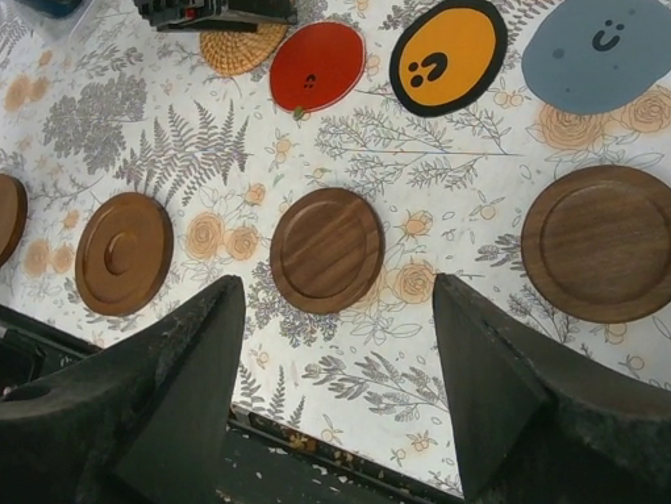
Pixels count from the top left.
Operator: For a narrow frame that holds only half the photo, right or left, which half should go in so the dark wooden coaster at (x=124, y=252) is excluded?
Robot: right
Operator: To slide the grey-blue coaster at (x=604, y=48) toward the centre of the photo, which side of it should you push on, left or right?
Robot: right
